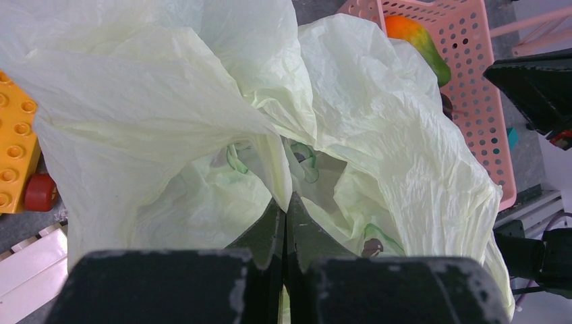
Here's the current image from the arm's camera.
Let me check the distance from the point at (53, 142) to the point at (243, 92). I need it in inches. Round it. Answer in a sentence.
The direct distance between the point at (53, 142) and the point at (243, 92) works out to 4in.
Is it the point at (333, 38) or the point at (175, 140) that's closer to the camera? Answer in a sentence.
Comparing the point at (333, 38) with the point at (175, 140), the nearer to the camera is the point at (175, 140).
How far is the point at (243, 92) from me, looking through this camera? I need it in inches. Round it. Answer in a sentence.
The photo places the point at (243, 92) at a depth of 7in.
